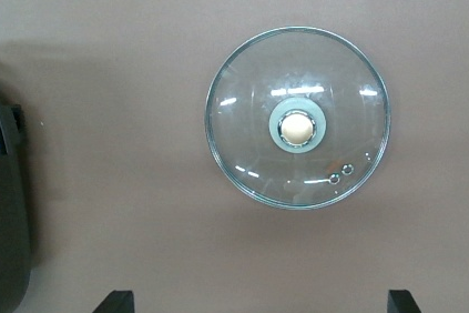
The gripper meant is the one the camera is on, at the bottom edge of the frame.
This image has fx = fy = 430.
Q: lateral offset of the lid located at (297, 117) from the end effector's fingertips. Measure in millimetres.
19 to the right
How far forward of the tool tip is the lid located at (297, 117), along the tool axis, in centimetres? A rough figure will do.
36
